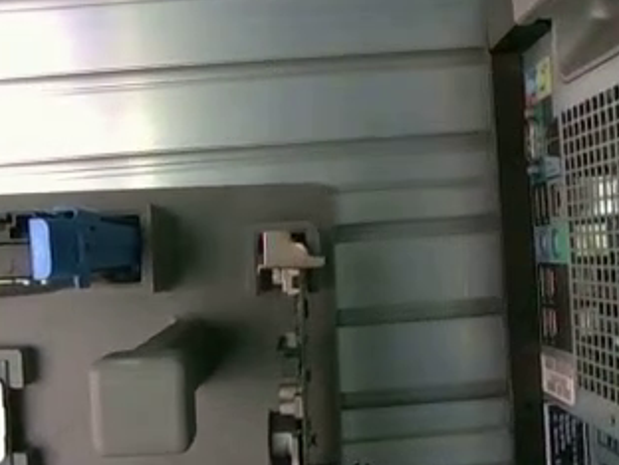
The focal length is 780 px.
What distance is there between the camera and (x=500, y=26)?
343mm

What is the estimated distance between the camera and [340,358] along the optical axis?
1.214ft

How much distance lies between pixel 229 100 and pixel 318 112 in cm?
4.2

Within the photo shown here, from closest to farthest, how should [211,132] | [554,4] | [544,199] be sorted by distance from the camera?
[554,4] → [544,199] → [211,132]

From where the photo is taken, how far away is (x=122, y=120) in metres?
0.369

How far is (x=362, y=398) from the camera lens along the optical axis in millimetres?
369

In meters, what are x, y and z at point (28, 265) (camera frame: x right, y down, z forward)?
(-0.077, 0.009, 0.213)

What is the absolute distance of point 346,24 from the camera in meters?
0.371

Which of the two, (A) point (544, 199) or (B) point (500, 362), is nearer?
(A) point (544, 199)

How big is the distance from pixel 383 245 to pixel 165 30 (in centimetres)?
14.3

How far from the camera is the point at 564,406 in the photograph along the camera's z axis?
0.331 m

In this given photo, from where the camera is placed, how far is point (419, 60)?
371 millimetres

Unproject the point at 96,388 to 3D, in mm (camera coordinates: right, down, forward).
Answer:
(-62, 45, 222)

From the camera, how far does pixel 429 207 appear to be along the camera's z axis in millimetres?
371

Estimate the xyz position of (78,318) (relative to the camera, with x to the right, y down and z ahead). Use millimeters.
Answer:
(-108, 40, 360)

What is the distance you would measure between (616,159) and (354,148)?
132 mm

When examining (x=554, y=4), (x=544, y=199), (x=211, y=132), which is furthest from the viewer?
(x=211, y=132)

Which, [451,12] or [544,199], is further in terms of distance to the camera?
[451,12]

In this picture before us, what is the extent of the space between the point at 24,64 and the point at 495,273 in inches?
9.53

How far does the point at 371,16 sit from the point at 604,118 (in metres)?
0.132

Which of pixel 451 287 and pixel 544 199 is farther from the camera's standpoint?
pixel 451 287

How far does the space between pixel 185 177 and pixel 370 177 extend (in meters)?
0.087

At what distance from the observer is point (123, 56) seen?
369mm
